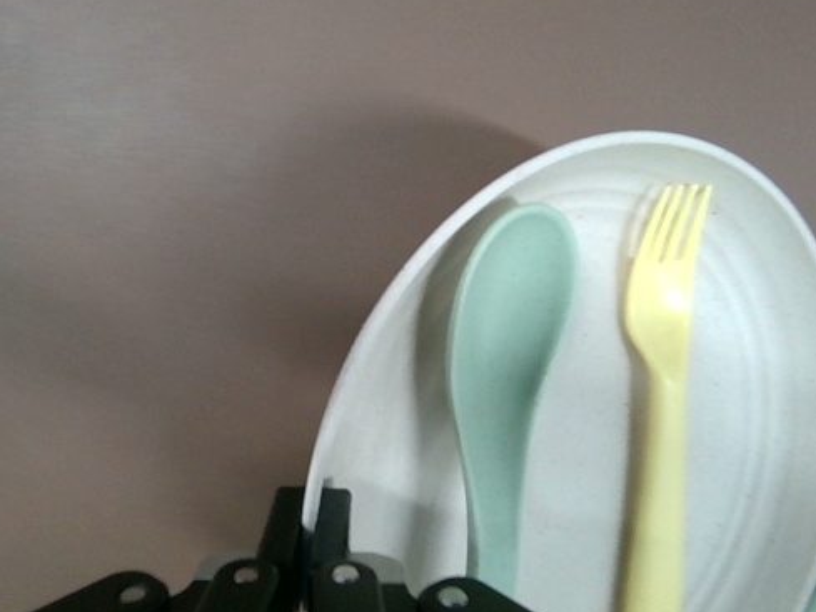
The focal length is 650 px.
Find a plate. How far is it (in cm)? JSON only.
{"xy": [771, 359], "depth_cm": 19.2}
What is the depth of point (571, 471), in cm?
18.6
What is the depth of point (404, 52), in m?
0.23
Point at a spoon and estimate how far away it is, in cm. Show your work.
Pixel: (519, 275)
Edge pixels: (467, 528), (532, 204)
Apparent size = sqrt((532 - 467)^2 + (528 - 204)^2) = 330 px
Physical size ≈ 8.4 cm
Distance from the camera = focal length * physical size / apparent size = 650 * 8.4 / 330 = 16.5 cm
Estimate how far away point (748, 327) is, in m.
0.19
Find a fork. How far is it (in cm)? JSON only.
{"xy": [664, 265], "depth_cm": 17.6}
